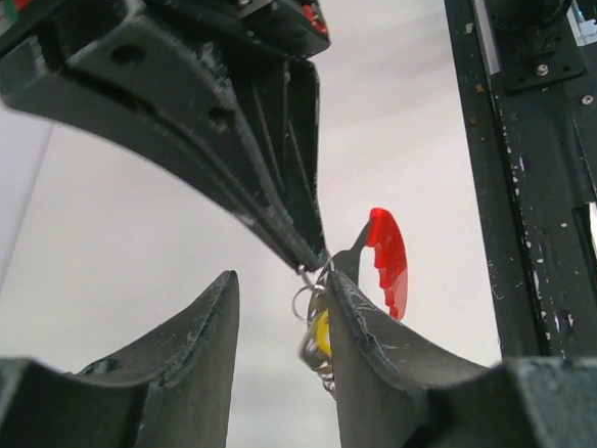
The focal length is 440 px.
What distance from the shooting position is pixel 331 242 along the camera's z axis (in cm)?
47.5

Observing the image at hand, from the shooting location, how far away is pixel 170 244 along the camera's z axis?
0.57m

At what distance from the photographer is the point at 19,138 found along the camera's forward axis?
0.75 metres

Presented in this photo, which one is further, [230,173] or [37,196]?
[37,196]

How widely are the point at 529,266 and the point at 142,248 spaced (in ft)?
1.50

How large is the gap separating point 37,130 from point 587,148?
0.84 m

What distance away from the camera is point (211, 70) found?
0.367 ft

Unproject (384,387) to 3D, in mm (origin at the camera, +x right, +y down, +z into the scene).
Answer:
(12, 23, 62)

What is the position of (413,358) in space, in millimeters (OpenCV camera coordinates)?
(20, 24, 77)

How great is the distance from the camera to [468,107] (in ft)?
1.58

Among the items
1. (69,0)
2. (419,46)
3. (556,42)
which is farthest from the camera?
(419,46)

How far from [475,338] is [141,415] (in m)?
0.38

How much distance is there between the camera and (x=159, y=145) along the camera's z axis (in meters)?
0.13

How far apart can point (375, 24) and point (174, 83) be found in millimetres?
542

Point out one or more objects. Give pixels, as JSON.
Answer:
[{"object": "yellow key", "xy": [321, 333]}]

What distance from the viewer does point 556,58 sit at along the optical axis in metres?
0.45

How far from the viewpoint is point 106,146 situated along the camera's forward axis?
2.335ft

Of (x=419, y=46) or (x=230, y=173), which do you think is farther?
(x=419, y=46)
